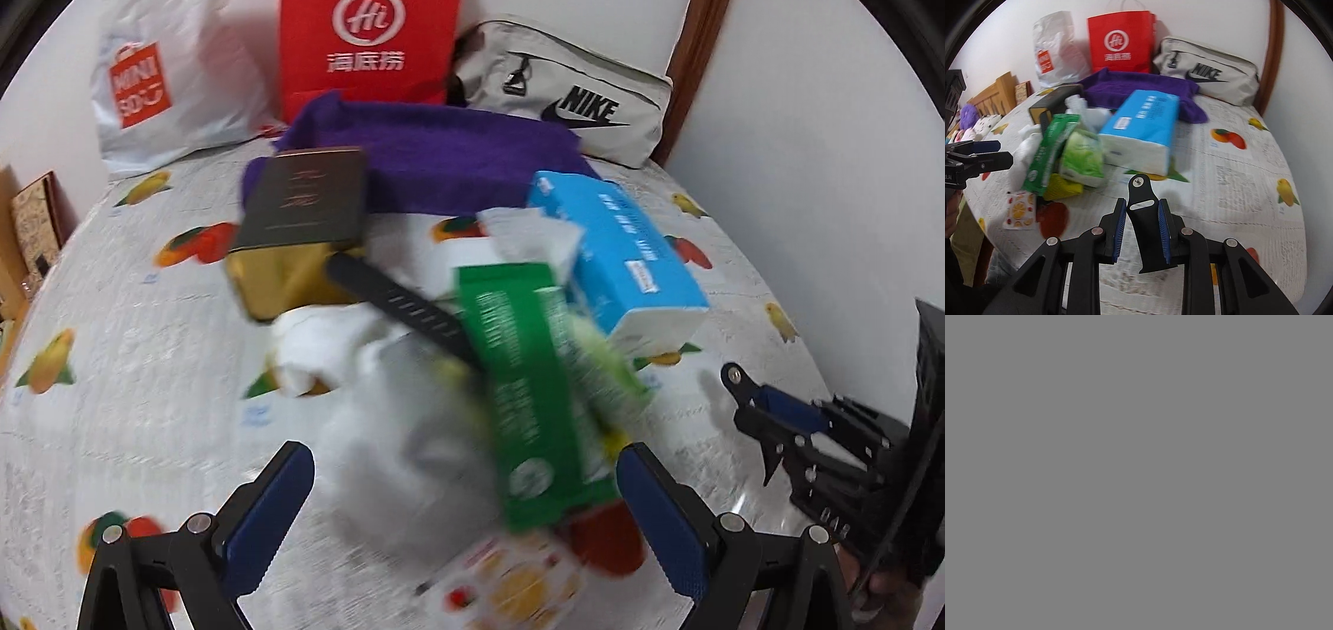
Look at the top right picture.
Estimate the blue tissue pack located at (1141,128)'s real width, not how big it looks in the image. About 89 mm.
Work out how far the light green tissue pack located at (1082,155) is from the camera's viewpoint. Approximately 171 mm.
Which is closer to the camera if you compare the small fruit-print sachet located at (1020,211) and the fruit-print tablecloth located at (1236,170)? The small fruit-print sachet is nearer.
